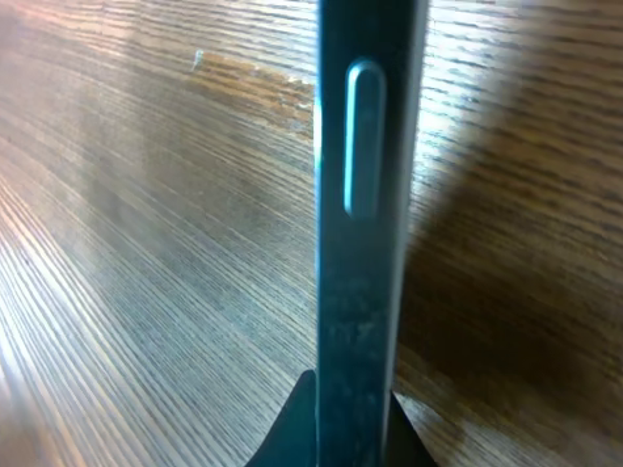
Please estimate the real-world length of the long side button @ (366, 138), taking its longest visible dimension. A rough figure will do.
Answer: ~18 mm
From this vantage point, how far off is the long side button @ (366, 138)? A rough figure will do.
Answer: ~48 mm
